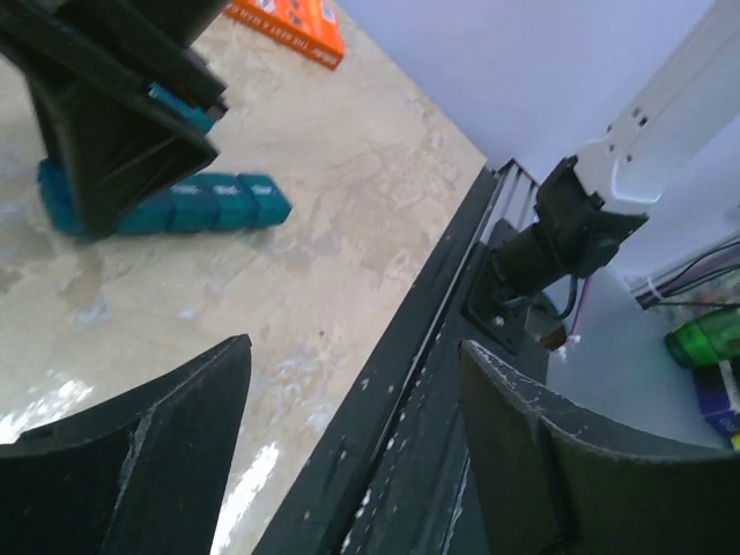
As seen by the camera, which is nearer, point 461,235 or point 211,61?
point 211,61

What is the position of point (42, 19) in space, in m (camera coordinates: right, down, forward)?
(-0.102, -0.080, 0.136)

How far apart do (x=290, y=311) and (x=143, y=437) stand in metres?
0.23

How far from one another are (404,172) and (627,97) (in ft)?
1.17

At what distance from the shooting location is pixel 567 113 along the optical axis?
650mm

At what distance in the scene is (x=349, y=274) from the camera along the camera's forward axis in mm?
363

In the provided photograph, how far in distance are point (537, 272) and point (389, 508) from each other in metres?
0.27

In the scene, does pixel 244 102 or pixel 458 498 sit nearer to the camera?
pixel 458 498

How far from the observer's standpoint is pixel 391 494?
277mm

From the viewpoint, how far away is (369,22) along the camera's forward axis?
679mm

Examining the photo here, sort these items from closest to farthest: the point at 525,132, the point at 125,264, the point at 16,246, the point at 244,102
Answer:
the point at 16,246, the point at 125,264, the point at 244,102, the point at 525,132

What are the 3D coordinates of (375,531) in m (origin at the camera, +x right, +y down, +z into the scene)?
(-0.001, 0.144, 0.258)

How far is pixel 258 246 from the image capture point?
32.2cm

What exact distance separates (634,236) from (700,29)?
46.1 cm

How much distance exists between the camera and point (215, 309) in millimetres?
276

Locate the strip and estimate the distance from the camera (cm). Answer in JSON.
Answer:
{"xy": [214, 202], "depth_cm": 28.3}

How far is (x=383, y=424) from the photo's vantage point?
314 millimetres

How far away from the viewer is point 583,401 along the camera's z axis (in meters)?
0.46
